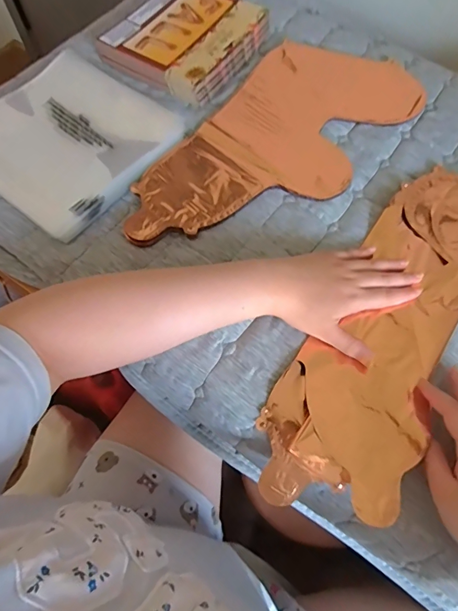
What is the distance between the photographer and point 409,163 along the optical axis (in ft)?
1.693

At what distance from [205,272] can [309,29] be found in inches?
19.02

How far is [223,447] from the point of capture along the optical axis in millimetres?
533

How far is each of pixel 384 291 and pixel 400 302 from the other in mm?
23

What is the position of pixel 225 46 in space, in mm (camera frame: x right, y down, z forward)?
(-3, -359, 568)

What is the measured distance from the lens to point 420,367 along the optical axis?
1.307 feet

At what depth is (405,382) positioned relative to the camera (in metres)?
0.391

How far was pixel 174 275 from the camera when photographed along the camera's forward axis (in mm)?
390

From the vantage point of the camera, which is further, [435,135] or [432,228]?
[435,135]

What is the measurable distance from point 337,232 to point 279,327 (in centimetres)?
14.2

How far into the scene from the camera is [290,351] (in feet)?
1.347

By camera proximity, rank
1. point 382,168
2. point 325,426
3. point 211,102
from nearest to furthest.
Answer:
point 325,426 → point 382,168 → point 211,102

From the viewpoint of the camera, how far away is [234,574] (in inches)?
14.93

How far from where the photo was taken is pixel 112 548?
284 mm

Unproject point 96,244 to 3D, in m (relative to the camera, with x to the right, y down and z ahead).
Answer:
(-0.149, -0.069, 0.468)

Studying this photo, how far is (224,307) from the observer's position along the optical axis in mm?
383

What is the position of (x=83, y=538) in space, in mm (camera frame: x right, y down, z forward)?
(-98, 157, 277)

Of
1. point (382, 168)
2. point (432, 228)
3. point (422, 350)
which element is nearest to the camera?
point (422, 350)

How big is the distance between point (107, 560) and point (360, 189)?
45.8 cm

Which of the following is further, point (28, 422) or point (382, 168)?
point (382, 168)

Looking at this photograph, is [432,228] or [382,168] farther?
[382,168]

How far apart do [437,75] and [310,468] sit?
0.577 meters

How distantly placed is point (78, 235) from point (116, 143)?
0.137 meters
